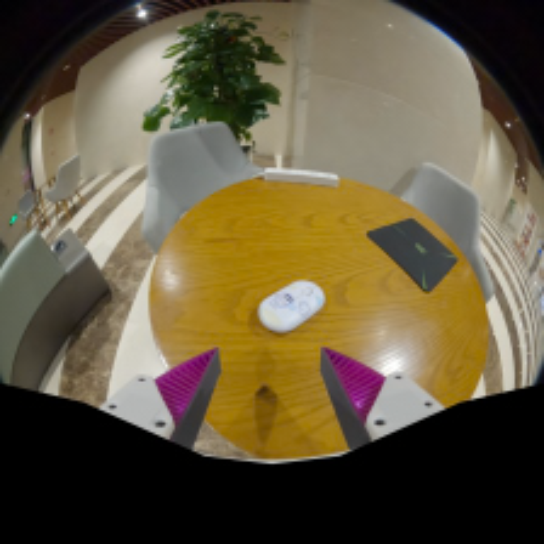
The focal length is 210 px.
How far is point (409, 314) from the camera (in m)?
0.304
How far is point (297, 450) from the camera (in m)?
0.170
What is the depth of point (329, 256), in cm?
39.5
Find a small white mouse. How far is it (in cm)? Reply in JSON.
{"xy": [290, 307], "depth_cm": 28.2}
